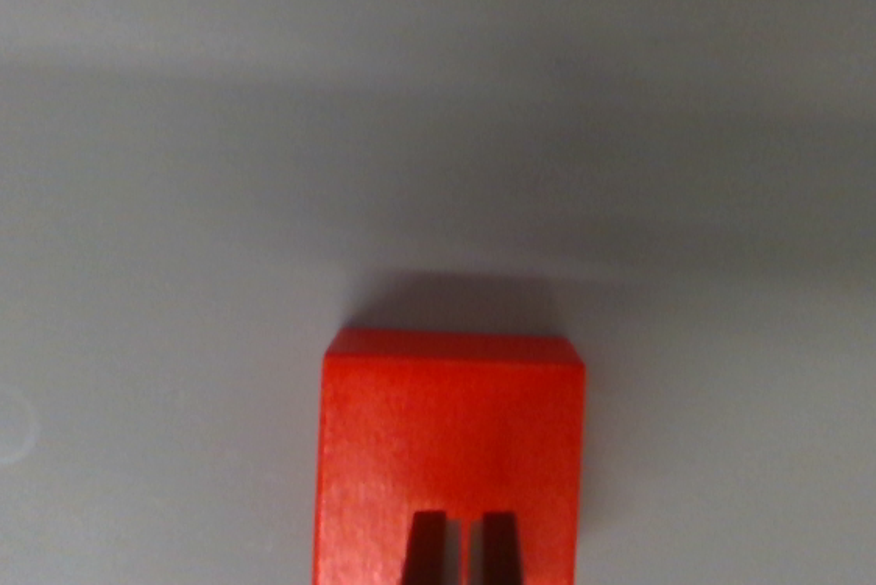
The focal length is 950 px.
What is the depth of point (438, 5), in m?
0.171
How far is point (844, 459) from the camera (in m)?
0.181
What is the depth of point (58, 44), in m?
0.171
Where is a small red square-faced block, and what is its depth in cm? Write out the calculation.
Position in the image: (459, 425)
Edge pixels: (318, 456), (578, 467)
Span in pixels = √((578 − 318)² + (467 − 456)²) = 260 px
Physical span ≈ 4.3 cm
Distance = focal length × physical span ÷ span in pixels = 950 × 4.3 ÷ 260 = 15.7 cm
